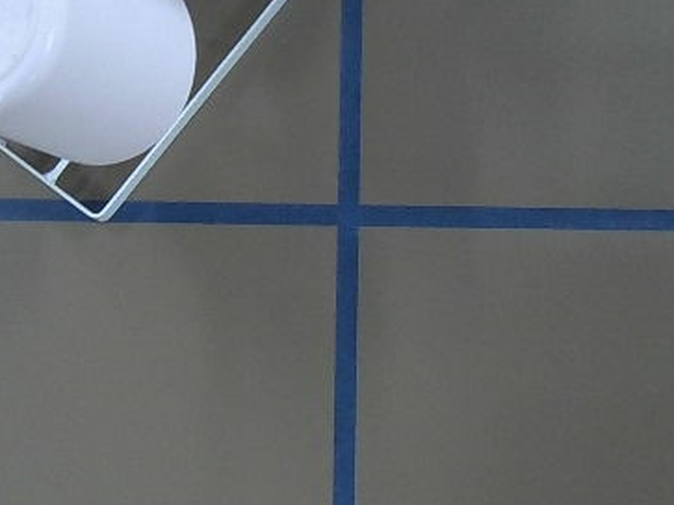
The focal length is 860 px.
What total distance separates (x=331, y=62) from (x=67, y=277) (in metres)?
0.155

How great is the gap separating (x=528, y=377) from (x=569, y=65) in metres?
0.145

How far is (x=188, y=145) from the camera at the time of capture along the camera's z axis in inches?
15.50

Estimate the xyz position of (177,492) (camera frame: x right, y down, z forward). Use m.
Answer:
(-0.071, 0.108, 0.379)

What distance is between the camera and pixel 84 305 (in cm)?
38.4

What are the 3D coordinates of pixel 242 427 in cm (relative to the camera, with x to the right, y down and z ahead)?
(-4.3, 7.9, 38.4)

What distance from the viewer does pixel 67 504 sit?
376 millimetres

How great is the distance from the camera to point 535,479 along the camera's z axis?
390mm

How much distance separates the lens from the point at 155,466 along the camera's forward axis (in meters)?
0.380

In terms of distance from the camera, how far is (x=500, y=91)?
405mm

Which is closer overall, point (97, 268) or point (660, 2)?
point (97, 268)

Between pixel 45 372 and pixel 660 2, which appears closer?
pixel 45 372

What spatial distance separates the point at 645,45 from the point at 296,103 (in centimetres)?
16.4

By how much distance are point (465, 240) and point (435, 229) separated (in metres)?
0.014

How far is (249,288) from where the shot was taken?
38.9 cm

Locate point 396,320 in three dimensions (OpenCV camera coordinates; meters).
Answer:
(0.027, 0.031, 0.392)

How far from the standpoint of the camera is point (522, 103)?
1.328 ft

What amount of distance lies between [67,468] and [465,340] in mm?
188

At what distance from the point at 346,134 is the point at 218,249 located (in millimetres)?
79

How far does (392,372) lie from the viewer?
39.0 cm
